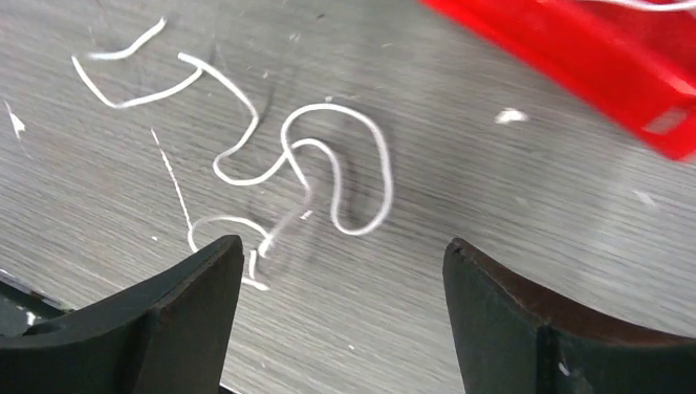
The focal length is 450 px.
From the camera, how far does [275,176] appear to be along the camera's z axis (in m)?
0.230

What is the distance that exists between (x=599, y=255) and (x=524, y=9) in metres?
0.110

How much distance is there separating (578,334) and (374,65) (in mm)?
162

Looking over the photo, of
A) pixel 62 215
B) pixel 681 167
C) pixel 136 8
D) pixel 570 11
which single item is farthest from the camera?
pixel 62 215

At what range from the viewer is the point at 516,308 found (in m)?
0.087

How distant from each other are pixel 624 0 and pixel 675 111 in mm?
44

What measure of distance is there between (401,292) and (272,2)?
15.3 cm

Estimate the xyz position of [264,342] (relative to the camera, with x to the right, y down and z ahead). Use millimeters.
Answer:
(-45, 79, 248)

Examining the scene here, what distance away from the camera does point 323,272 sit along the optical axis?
0.759 feet

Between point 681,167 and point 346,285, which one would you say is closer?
point 681,167

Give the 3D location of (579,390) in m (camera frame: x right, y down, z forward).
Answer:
(0.032, 0.027, 0.063)

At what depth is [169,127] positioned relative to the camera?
0.794ft

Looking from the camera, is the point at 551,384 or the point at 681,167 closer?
the point at 551,384

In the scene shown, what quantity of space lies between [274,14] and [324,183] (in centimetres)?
8.5

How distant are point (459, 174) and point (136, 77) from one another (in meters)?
0.177

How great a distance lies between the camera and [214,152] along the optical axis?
237 mm

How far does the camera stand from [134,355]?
7.6 cm

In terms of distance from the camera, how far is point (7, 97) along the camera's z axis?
0.269 m

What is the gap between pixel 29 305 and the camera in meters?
0.293

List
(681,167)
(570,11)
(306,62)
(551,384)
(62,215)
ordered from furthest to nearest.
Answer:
(62,215), (306,62), (681,167), (570,11), (551,384)

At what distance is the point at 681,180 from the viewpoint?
0.181 metres

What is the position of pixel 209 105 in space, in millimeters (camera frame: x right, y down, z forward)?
(-72, -47, 234)

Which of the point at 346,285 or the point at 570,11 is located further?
the point at 346,285
